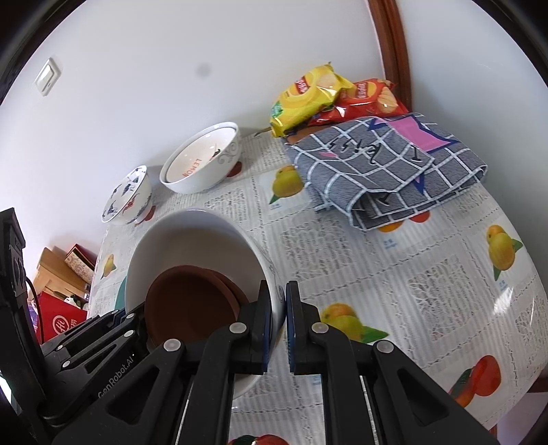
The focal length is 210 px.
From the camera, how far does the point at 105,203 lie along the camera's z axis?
1.712 ft

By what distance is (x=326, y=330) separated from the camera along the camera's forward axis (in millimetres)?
75

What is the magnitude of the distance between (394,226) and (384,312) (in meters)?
0.11

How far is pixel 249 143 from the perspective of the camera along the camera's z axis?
458 millimetres

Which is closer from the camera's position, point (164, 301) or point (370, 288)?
point (164, 301)

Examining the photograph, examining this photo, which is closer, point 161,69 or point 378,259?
point 378,259

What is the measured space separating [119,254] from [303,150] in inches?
19.02

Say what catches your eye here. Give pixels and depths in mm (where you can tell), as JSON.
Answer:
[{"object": "folded checked cloth", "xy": [387, 170], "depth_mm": 246}, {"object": "large white bowl", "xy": [192, 239], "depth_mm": 147}, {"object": "blue-patterned bowl", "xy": [128, 196]}]

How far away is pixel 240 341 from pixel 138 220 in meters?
0.51

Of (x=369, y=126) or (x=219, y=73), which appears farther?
(x=219, y=73)

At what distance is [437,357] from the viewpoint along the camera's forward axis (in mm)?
139

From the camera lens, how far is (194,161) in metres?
0.46

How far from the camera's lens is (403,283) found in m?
0.20

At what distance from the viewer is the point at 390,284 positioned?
202mm

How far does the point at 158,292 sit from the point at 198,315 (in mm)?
32

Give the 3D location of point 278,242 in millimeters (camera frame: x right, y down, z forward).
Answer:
(0, 12, 282)

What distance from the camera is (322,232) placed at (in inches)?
10.45

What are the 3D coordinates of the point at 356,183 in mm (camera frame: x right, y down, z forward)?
(83, -53, 208)
